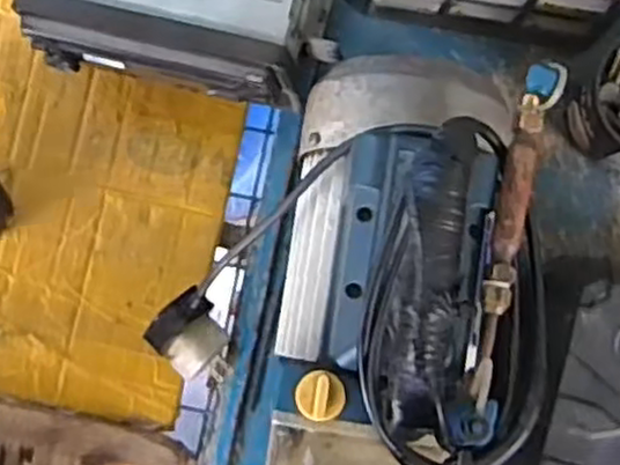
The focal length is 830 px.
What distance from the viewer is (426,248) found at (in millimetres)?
376

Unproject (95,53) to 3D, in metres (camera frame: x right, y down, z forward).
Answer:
(-0.140, -0.117, 0.546)

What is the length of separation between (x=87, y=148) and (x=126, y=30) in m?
0.129

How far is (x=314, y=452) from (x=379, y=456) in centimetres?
3.6

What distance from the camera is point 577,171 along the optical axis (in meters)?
0.630

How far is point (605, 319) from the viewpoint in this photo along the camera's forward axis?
51.3 centimetres

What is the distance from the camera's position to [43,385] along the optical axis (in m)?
0.617

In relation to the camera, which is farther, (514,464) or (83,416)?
(83,416)

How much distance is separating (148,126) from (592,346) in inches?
14.11

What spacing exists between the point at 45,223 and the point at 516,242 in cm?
36.5

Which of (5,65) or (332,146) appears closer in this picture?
(332,146)

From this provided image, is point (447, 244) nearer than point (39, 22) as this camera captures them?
Yes

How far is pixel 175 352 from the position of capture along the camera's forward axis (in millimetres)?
578

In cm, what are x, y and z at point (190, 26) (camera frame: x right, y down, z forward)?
(-7.5, -13.0, 52.6)

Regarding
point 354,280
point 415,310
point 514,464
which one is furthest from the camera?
point 514,464

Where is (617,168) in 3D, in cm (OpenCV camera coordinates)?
(23.5, -4.9, 62.8)

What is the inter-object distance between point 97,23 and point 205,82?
7.8cm

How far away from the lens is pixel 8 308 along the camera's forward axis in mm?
626

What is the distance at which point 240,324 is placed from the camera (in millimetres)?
603

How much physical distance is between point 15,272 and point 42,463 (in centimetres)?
14.1

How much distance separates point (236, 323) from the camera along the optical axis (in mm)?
603

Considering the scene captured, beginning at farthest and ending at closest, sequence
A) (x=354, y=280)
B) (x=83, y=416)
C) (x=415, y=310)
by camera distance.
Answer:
(x=83, y=416), (x=354, y=280), (x=415, y=310)

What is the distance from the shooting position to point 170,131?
63.5 cm
